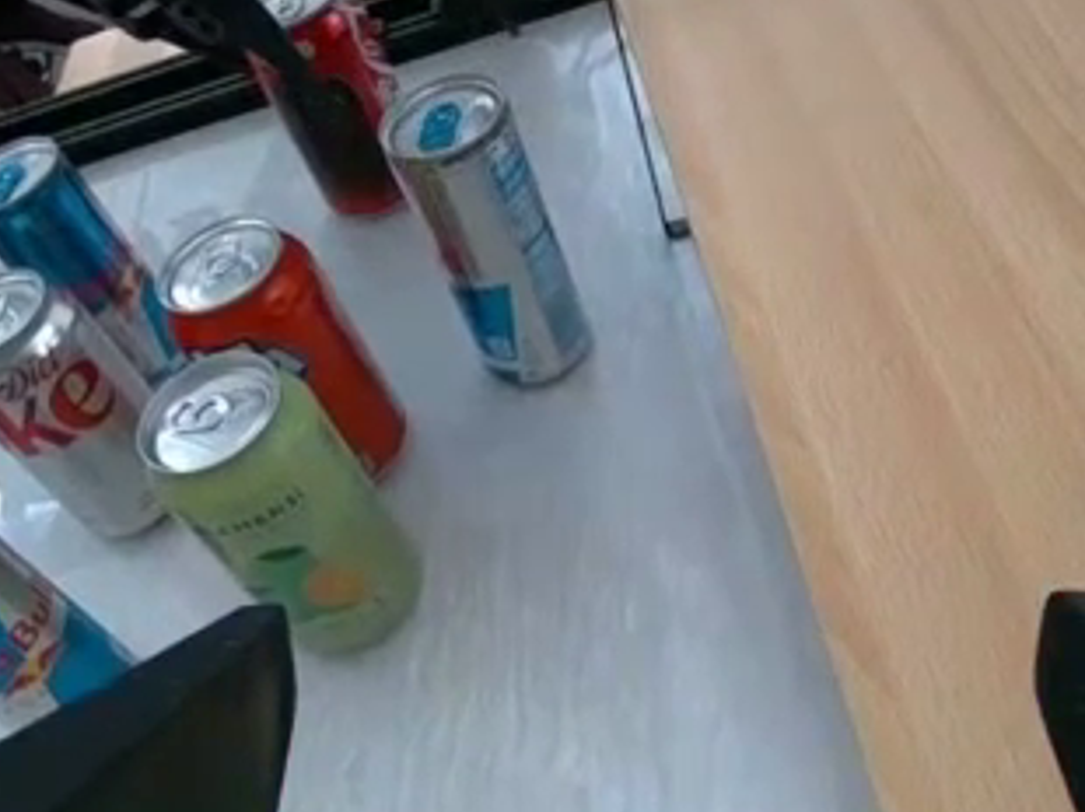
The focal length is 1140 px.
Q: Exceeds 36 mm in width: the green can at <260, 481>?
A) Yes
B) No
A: A
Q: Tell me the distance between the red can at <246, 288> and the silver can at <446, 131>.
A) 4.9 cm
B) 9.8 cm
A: B
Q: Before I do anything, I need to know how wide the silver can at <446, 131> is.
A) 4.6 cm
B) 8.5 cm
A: A
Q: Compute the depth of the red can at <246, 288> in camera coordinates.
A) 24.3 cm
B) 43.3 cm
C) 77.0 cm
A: B
